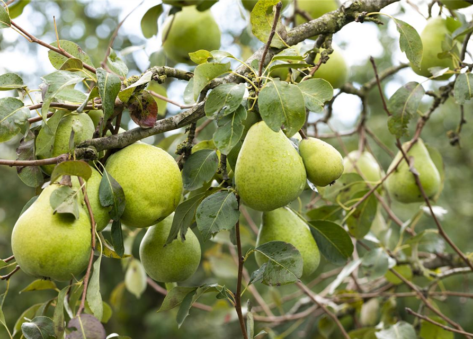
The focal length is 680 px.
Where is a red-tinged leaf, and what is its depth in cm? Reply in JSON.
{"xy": [143, 109], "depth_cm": 69.8}
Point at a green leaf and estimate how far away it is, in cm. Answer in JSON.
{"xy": [95, 291], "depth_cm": 63.2}
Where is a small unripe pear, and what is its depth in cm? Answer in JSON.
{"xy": [52, 241], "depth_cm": 61.6}
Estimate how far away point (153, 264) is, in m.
0.76
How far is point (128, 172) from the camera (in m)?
0.68
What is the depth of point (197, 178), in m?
0.73
